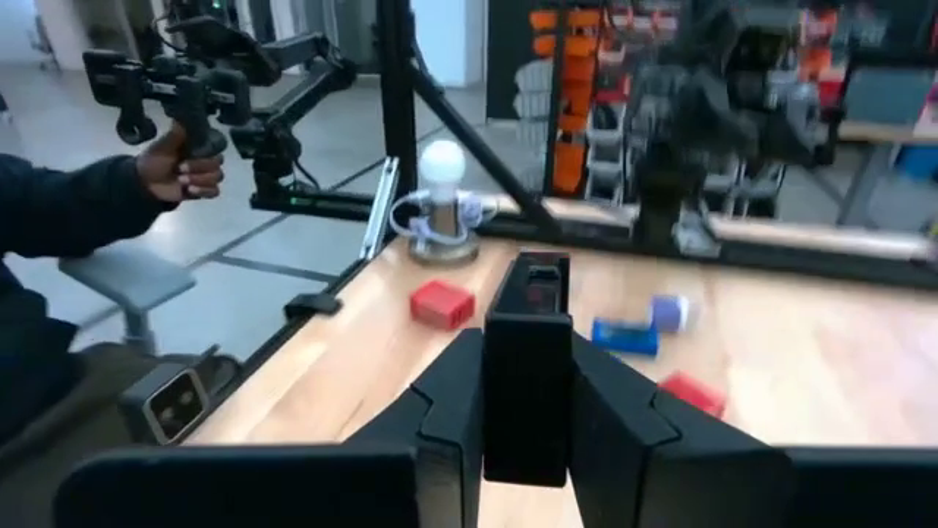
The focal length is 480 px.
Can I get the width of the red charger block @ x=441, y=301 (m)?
0.065 metres

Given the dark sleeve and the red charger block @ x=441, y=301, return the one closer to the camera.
The red charger block

